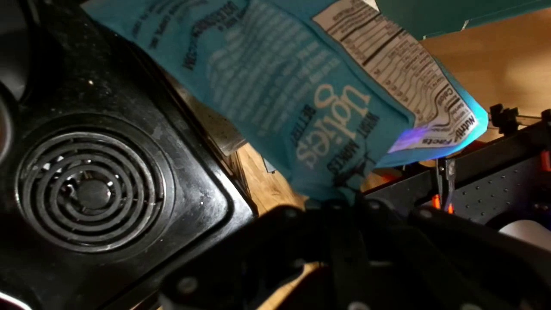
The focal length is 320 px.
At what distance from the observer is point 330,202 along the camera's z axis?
0.130m

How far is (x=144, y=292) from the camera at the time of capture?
42.6cm

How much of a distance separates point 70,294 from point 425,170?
55.3 cm

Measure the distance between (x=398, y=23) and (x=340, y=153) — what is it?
37.8 centimetres

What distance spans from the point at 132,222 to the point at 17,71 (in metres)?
0.202

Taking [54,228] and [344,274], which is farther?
[54,228]

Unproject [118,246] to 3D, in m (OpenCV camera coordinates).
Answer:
(-0.206, 0.116, 0.407)

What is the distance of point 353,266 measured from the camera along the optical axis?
0.085 metres

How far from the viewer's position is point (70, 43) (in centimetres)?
34.9

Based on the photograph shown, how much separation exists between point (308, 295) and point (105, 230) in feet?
1.277

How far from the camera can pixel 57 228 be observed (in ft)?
1.267

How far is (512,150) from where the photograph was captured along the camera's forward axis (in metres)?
0.545

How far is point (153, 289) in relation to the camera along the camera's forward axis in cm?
42.7

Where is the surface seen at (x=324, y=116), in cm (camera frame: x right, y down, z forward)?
(2.0, -1.6, 13.3)

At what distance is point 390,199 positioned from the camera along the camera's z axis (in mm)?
523

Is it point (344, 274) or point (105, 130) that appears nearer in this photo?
point (344, 274)

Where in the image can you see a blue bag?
[276, 86]

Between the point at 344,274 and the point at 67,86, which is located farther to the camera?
the point at 67,86
